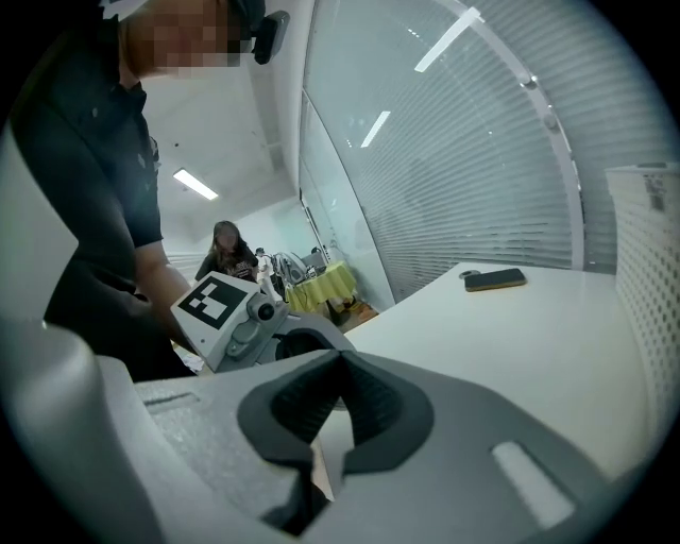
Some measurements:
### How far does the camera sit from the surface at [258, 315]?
Roughly 5.5 inches from the viewpoint.

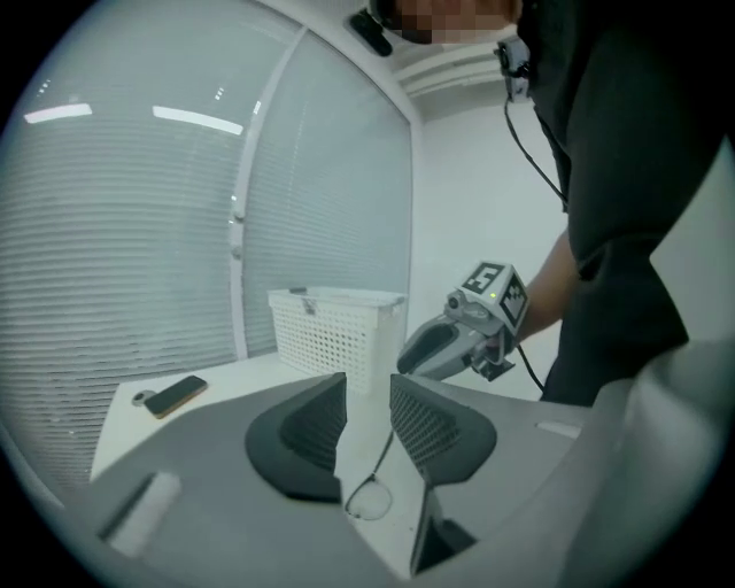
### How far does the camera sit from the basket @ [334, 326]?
Roughly 14.3 inches from the viewpoint.

